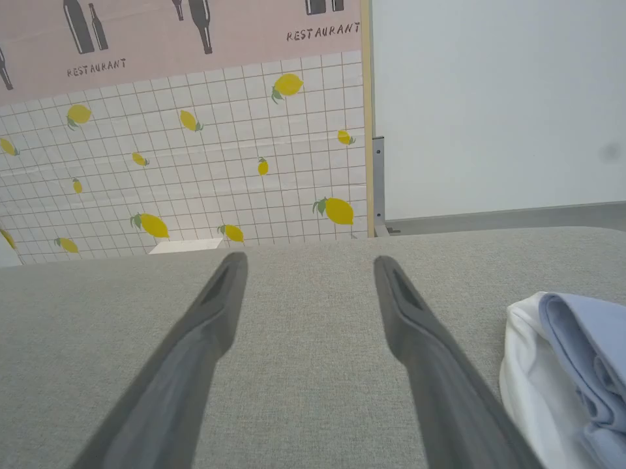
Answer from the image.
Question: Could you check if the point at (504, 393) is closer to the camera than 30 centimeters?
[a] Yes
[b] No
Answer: a

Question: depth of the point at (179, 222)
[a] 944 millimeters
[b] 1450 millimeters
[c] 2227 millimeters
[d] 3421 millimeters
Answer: a

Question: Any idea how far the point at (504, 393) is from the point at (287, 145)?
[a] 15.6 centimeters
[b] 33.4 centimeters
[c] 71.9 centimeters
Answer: c

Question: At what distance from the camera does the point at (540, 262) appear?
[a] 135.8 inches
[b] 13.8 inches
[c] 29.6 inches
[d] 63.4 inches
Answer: b

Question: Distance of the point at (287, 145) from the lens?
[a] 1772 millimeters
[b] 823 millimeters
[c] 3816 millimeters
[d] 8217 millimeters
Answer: b

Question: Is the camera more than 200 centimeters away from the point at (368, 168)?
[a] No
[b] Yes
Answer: a

